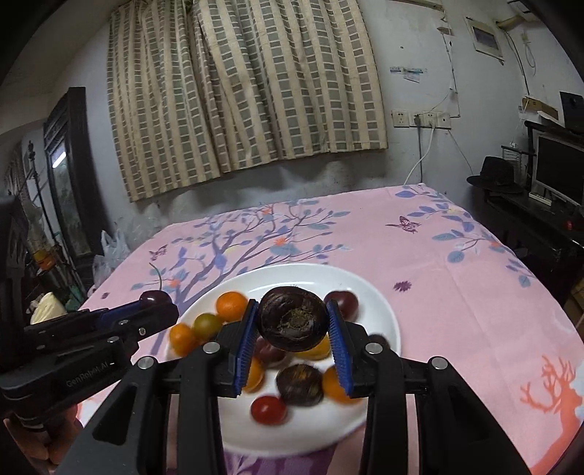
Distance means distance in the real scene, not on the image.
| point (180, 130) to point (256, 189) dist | 49.9 cm |
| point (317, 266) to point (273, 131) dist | 80.6 cm |
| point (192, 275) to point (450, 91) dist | 136.2 cm |
